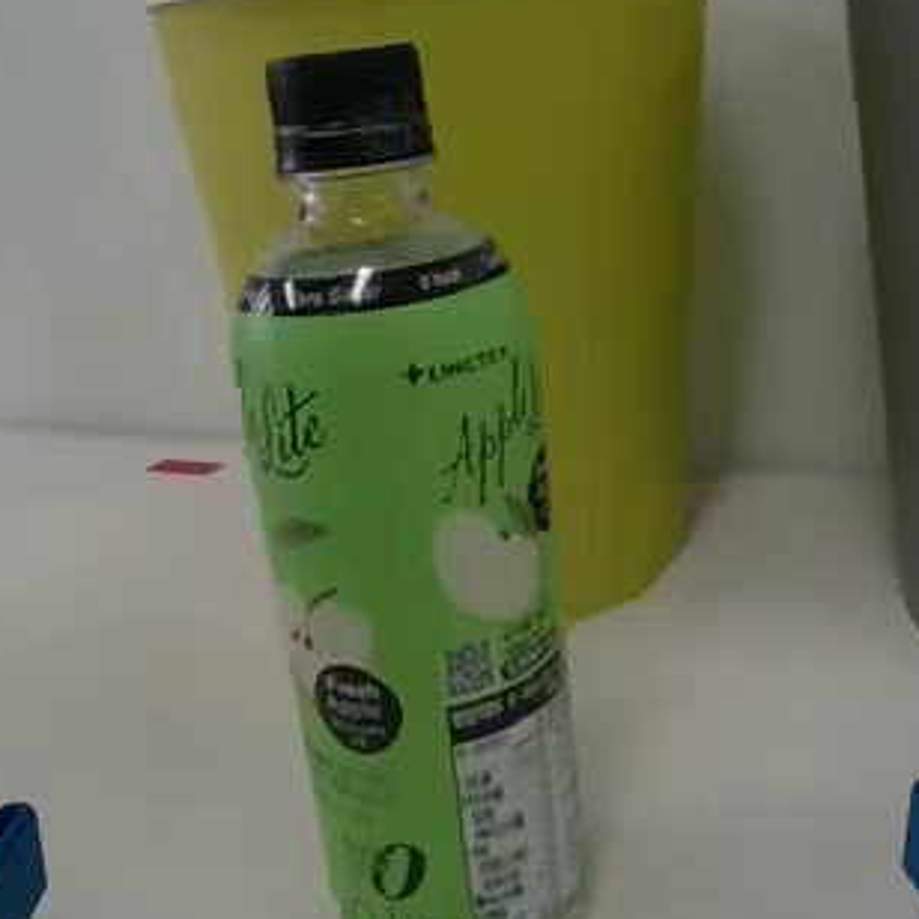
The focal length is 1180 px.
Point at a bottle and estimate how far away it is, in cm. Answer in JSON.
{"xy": [392, 428], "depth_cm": 21.6}
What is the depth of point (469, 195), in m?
0.362
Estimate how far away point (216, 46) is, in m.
0.366
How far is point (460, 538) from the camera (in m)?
0.228
